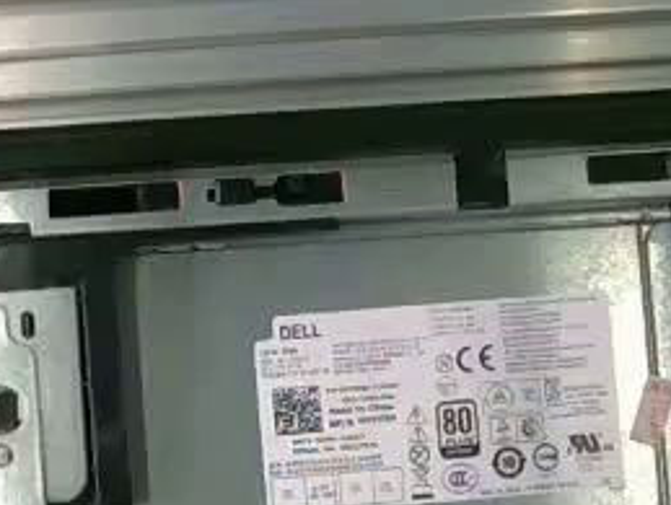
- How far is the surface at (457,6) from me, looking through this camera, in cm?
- 40.7 cm
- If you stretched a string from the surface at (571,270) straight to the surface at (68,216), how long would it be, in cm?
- 10.8 cm
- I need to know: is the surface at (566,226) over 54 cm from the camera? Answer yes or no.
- no
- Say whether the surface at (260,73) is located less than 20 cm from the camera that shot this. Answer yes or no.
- no
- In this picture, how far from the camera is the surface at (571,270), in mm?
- 229 mm
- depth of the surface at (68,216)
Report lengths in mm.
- 208 mm
